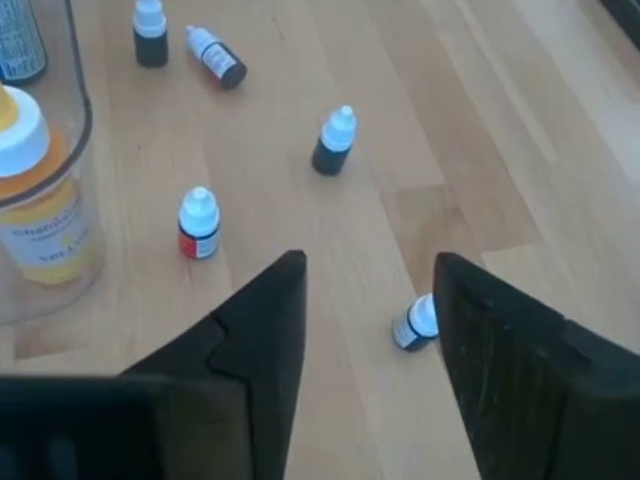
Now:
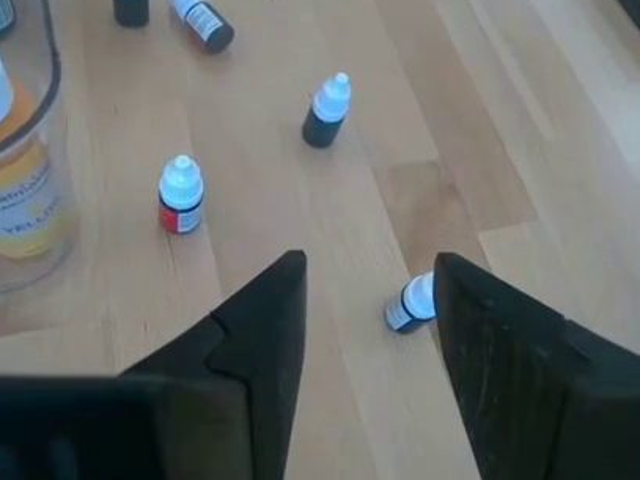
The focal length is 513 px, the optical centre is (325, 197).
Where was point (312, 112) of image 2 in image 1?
[320, 142]
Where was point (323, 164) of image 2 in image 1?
[332, 191]
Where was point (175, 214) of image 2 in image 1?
[194, 241]
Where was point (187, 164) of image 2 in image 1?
[204, 194]
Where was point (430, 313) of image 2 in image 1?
[434, 331]
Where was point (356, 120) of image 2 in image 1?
[362, 149]
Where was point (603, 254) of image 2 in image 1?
[607, 271]
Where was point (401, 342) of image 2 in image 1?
[409, 359]
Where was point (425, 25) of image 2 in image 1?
[428, 56]
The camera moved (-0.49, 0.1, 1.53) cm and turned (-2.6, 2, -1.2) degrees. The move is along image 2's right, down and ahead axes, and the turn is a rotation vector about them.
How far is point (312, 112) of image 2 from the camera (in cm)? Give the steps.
In image 1: (320, 142)
Lens distortion: small
With the camera's turn undone = (320, 142) rotated by (2.6, -2, 1.2) degrees = (303, 118)
Parallax in x = 303 - 312 = -9 px, too small to triangulate
Depth by eye ≈ 26.7 cm
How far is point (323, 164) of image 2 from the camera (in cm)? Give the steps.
In image 1: (332, 191)
Lens distortion: small
With the camera's turn undone = (332, 191) rotated by (2.6, -2, 1.2) degrees = (314, 168)
Parallax in x = 314 - 323 = -9 px, too small to triangulate
Depth by eye ≈ 27.9 cm
